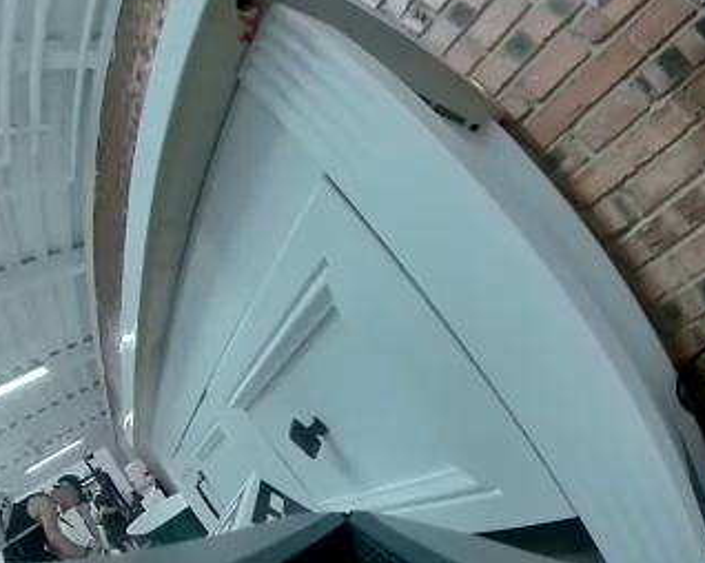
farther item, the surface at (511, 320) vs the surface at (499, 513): surface at (499, 513)
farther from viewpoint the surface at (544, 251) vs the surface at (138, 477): surface at (138, 477)
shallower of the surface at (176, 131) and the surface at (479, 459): surface at (479, 459)
